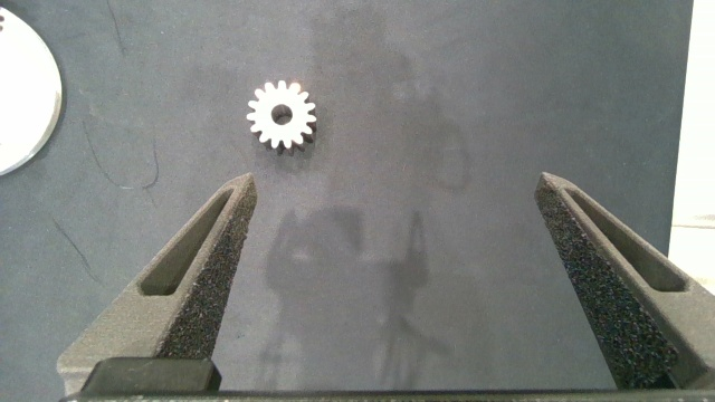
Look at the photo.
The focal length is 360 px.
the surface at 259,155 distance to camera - 29.3 cm
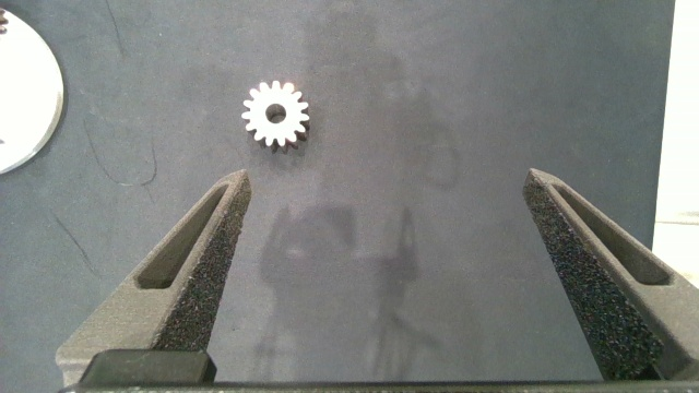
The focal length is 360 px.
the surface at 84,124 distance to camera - 28.1 cm
